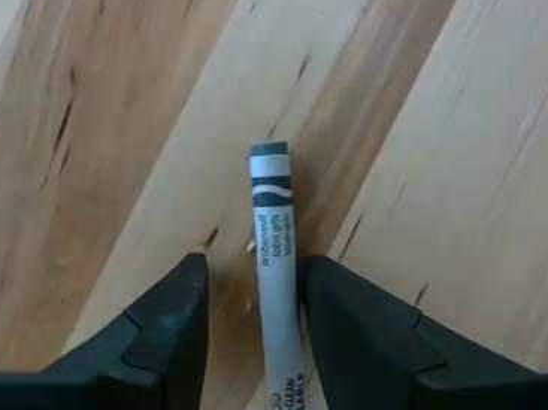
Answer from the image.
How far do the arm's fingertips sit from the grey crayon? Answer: about 0.8 cm
